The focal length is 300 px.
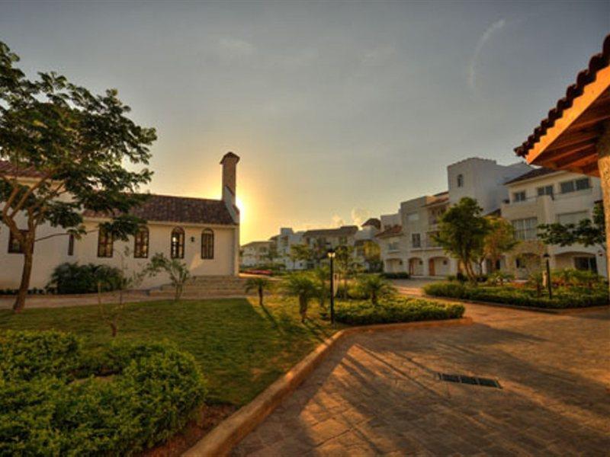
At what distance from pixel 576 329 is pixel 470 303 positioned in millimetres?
6538

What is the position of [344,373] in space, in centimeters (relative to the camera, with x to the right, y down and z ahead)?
(73, 268, 555)

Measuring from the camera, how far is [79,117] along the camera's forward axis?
10141mm

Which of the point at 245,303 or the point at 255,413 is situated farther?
the point at 245,303

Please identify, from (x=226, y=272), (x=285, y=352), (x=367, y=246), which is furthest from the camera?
(x=367, y=246)

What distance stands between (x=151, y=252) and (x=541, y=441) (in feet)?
68.1

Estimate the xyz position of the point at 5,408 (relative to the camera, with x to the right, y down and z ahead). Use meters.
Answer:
(-2.76, 1.67, 2.78)

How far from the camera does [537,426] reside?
11.7ft

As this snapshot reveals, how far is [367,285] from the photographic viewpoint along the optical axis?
1229cm

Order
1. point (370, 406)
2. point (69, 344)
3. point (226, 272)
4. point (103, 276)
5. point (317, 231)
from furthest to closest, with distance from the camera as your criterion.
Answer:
point (317, 231), point (226, 272), point (103, 276), point (69, 344), point (370, 406)

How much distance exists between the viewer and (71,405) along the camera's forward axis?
111 inches

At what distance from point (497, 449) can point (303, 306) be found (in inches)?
279

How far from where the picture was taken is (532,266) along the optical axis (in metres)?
27.1

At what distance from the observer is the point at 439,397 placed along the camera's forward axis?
14.5 ft

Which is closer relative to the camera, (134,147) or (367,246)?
(134,147)

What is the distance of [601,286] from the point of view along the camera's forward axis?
1728 cm

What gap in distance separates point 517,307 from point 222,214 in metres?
18.6

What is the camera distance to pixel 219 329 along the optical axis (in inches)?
328

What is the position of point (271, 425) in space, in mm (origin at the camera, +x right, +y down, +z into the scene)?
(-416, 2418, 3686)

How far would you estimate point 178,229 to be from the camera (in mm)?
20641

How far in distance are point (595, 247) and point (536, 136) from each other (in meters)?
28.1

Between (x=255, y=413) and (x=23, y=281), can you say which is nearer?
(x=255, y=413)

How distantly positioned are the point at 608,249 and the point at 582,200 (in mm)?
28550
